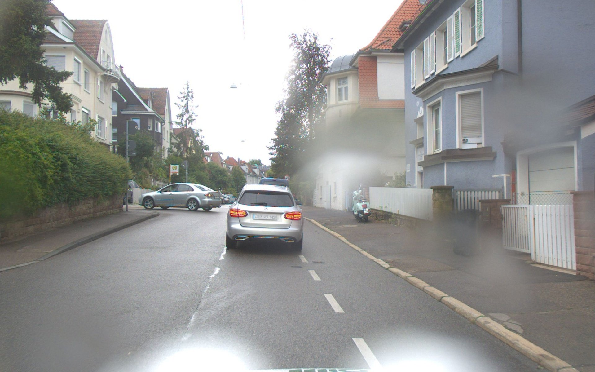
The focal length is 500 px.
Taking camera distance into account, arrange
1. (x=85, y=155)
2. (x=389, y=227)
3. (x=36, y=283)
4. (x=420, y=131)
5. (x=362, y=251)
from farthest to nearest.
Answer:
(x=420, y=131), (x=389, y=227), (x=85, y=155), (x=362, y=251), (x=36, y=283)

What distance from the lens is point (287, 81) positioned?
131 feet

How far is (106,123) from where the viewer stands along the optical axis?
4485 centimetres

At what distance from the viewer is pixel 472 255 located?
10258 mm

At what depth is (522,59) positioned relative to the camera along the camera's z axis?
13919 millimetres

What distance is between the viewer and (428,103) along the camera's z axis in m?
17.2

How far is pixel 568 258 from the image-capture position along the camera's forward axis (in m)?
8.34

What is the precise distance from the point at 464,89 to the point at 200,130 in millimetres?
62236

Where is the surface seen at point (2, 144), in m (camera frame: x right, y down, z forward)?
(-6.97, -0.86, 11.61)

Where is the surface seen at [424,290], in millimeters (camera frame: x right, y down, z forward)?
(1825, 1522, 7472)

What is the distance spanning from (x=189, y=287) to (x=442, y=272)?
431cm

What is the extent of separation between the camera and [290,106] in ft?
133

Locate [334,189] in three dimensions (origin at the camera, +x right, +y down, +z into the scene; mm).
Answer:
(1970, 391, 30903)

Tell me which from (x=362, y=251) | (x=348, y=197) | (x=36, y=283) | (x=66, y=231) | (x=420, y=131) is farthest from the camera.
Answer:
(x=348, y=197)

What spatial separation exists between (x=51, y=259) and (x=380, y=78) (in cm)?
2271

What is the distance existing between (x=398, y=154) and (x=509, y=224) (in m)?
18.8

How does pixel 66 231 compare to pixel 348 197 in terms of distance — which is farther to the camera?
pixel 348 197

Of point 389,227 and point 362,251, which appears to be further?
point 389,227

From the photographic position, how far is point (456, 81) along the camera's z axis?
15.4 meters

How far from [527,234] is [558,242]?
3.39 feet

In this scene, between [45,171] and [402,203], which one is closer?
[45,171]

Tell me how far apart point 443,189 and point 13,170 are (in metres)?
10.6

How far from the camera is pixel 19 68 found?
17.6 meters
